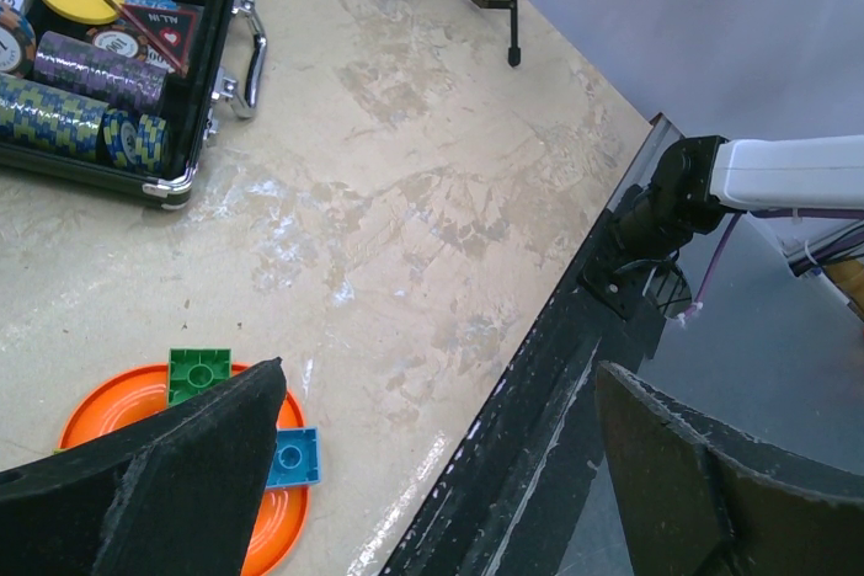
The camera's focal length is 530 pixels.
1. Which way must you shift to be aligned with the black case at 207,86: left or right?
left
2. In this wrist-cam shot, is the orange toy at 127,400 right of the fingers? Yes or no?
no
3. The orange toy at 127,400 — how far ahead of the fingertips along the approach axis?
6.8 centimeters
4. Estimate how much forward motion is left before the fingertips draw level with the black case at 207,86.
27.4 centimeters
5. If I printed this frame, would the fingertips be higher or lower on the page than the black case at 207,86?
lower
